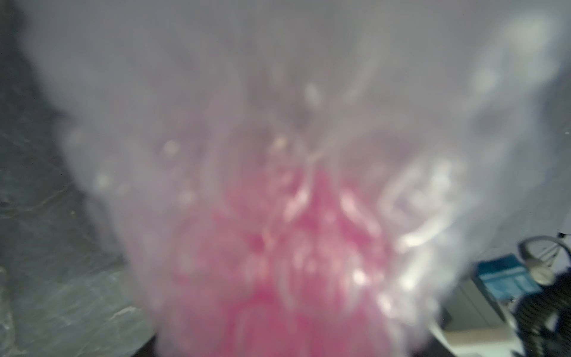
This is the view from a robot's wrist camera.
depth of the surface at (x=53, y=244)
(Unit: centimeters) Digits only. 8.6
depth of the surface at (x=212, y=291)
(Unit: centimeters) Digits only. 10.9
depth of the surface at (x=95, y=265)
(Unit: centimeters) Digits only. 9.4
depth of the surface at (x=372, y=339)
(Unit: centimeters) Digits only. 8.3
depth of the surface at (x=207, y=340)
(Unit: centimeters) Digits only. 7.4
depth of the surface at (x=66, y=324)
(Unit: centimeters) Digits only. 9.7
